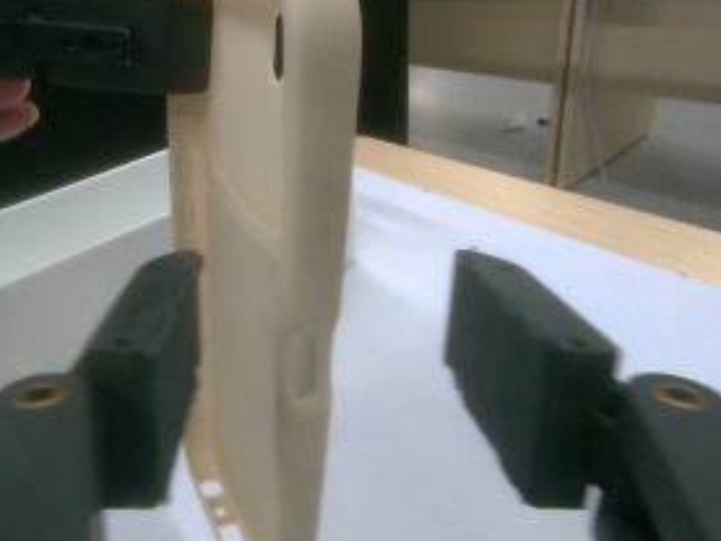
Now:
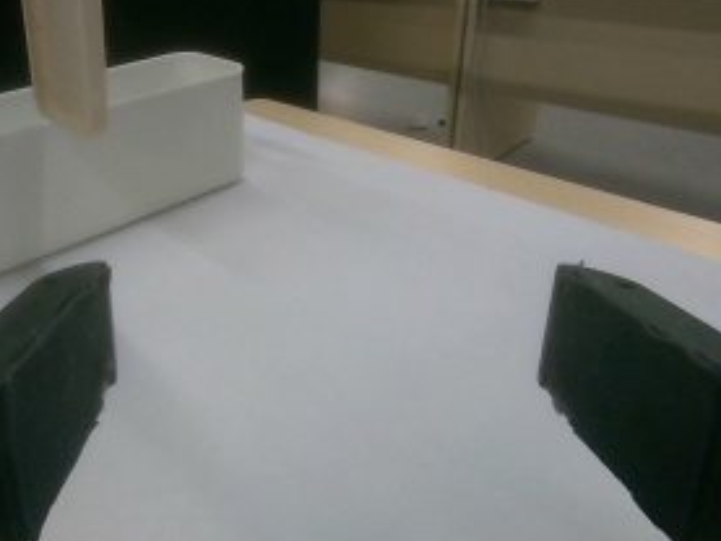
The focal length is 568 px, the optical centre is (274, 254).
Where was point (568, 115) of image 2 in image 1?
[692, 105]
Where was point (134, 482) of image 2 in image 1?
out of view
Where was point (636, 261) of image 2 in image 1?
out of view
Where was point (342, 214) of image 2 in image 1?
hidden
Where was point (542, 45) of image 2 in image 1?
[669, 33]
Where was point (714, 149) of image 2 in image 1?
out of view
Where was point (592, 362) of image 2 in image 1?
on the gripper
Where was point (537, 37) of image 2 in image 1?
[662, 25]
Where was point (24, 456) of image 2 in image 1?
on the gripper
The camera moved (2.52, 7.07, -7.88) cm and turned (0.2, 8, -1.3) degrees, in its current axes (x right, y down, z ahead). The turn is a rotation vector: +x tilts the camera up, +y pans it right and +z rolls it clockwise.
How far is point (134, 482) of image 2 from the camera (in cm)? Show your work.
Match in image 1: out of view, so can't triangulate
Estimated depth ≈ 24.0 cm
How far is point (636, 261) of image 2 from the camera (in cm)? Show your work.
Match in image 1: out of view, so can't triangulate
Estimated depth ≈ 35.4 cm
